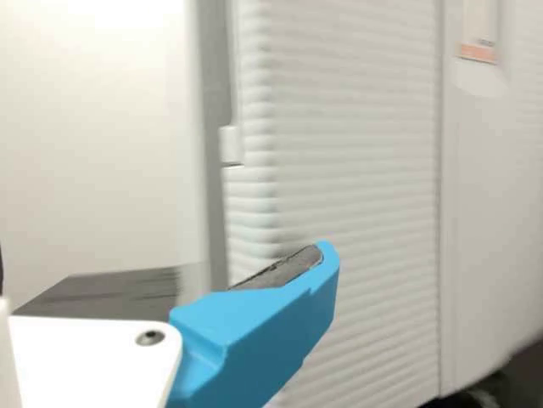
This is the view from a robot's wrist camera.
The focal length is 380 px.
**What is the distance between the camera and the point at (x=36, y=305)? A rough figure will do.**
0.64 m.

